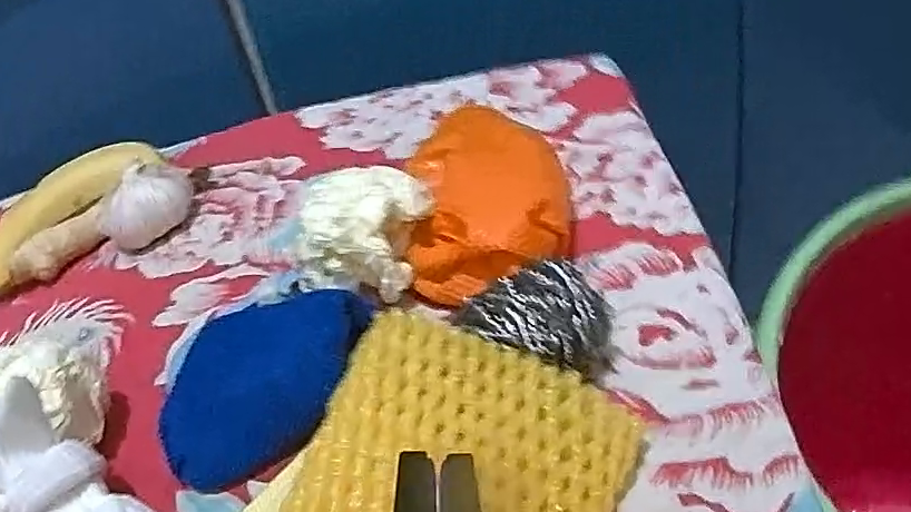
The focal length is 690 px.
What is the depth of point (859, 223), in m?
0.278
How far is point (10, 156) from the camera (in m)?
0.526
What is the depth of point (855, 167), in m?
0.747
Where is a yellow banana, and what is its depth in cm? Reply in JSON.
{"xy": [77, 184], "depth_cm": 39.3}
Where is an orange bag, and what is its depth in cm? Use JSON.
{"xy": [497, 179], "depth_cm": 26.5}
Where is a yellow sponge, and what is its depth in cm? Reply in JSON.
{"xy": [552, 445], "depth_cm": 18.1}
